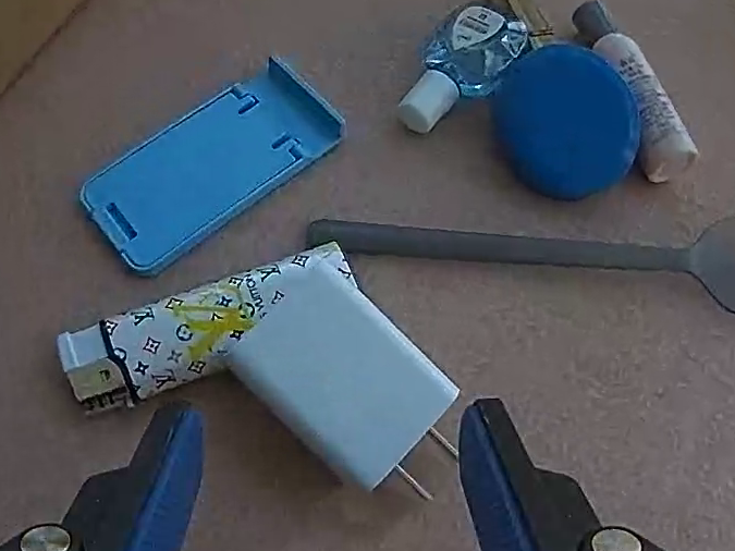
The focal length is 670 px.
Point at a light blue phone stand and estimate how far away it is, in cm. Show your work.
Pixel: (212, 161)
Endpoints: (104, 239), (316, 91)
Span in pixels = sqrt((316 - 104)^2 + (239 - 91)^2) = 259 px
Physical span: about 7.9 cm
Distance = focal length * physical span / span in pixels = 670 * 7.9 / 259 = 20.4 cm
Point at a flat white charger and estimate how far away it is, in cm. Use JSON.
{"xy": [343, 390], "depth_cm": 14.7}
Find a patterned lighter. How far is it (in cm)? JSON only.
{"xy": [174, 330], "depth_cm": 16.7}
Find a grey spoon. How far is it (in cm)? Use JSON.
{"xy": [555, 254], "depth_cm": 19.4}
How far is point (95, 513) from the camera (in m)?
0.083
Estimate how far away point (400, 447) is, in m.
0.146
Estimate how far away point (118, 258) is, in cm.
18.4
